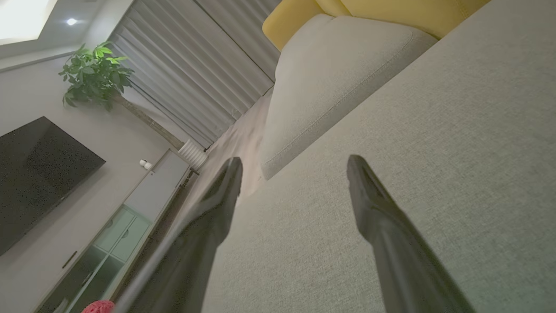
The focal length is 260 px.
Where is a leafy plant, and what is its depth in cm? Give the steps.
Location: (95, 75)
Edges: (71, 105), (114, 55)
Span in pixels = √((114 - 71)² + (105 - 55)²) = 66 px
Actual span ≈ 79.4 cm
Depth = focal length · actual span / span in pixels = 260 · 79.4 / 66 = 312.8 cm
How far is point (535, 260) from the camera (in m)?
0.141
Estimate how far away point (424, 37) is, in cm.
59.8
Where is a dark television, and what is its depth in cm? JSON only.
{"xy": [11, 186], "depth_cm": 195.8}
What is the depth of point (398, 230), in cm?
7.3
